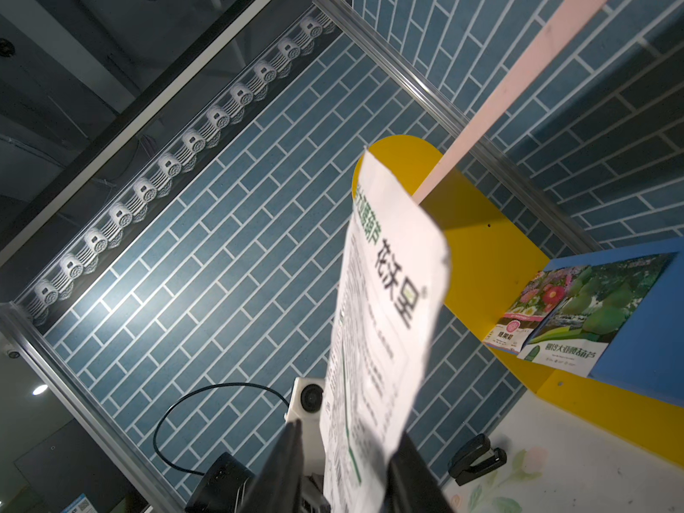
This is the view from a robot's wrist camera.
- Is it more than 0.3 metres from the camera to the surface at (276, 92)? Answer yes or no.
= Yes.
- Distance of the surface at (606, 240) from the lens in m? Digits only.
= 0.628
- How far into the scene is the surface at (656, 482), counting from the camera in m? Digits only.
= 0.323
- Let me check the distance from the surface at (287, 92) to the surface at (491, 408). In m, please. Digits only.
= 0.825
